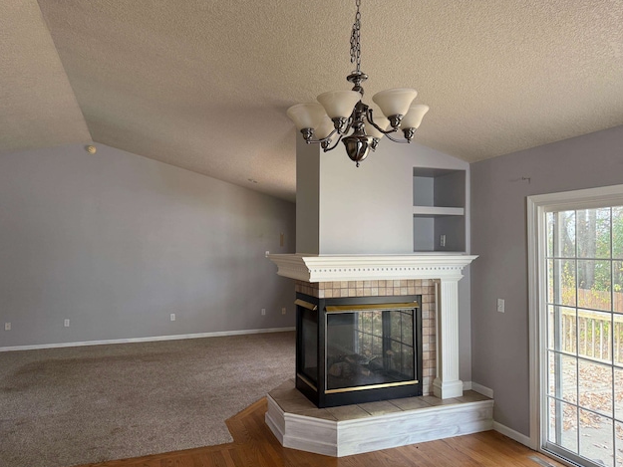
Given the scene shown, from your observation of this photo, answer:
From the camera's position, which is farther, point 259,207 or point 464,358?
point 259,207

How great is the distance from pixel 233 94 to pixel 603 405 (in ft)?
11.2

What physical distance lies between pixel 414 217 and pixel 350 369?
1588 mm

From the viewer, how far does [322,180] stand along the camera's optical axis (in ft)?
11.6

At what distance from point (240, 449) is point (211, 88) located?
2760 mm

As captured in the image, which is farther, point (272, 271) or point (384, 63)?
point (272, 271)

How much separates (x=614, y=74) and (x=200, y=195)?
6126 mm

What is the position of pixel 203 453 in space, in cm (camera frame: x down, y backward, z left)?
(162, -320, 79)

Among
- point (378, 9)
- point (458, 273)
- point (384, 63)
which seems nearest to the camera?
point (378, 9)

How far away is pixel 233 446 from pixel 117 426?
3.60ft

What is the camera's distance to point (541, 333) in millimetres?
3255

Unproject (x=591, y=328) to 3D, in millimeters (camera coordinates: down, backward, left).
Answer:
(636, -2944, -1880)

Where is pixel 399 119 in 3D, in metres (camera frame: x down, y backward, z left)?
(-0.43, -1.64, -0.33)

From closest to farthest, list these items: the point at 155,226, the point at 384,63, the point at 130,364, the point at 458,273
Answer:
the point at 384,63 < the point at 458,273 < the point at 130,364 < the point at 155,226

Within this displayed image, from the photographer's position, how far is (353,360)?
357cm

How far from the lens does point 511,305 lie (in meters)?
3.52

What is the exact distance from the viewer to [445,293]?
3743 millimetres

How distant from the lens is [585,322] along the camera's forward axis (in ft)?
9.81

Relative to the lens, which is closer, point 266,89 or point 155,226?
point 266,89

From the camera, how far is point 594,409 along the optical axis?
2921mm

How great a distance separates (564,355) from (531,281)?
0.57 metres

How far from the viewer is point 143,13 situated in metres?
2.53

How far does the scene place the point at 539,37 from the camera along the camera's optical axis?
6.65 ft
